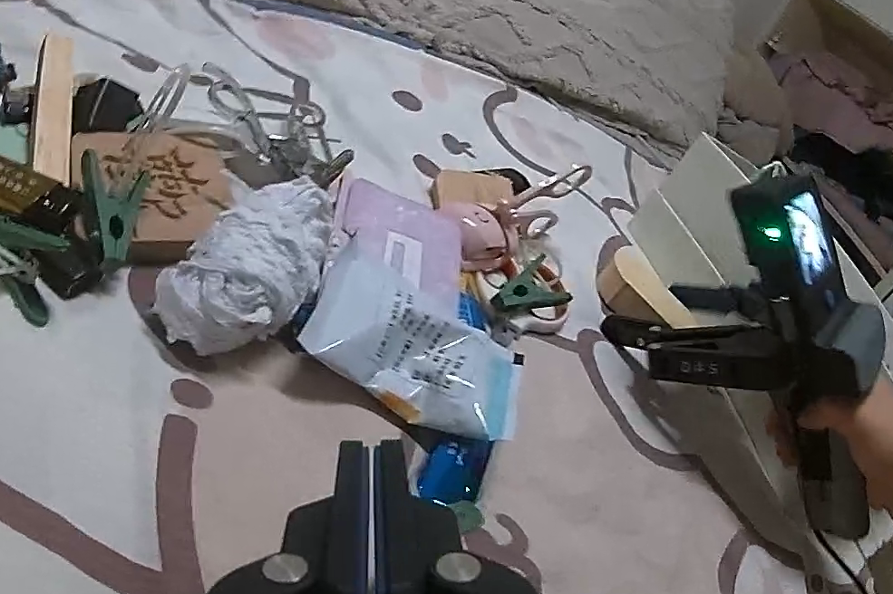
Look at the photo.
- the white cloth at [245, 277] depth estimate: 18.3 centimeters
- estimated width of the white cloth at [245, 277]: 4.2 centimeters
